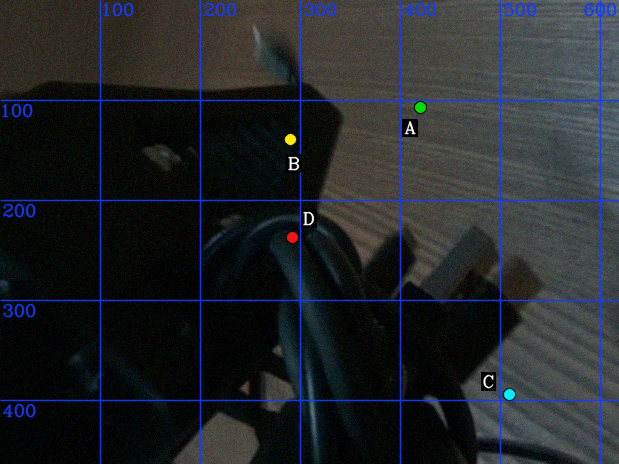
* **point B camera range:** 0.16 m.
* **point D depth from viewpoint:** 0.09 m.
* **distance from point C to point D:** 0.19 m.
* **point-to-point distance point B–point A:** 0.17 m.
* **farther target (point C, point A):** Point A.
